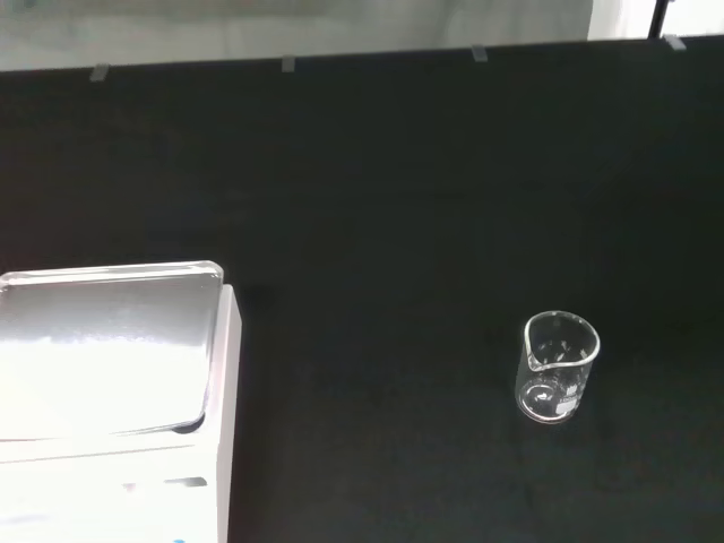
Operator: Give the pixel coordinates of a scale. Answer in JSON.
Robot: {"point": [106, 373]}
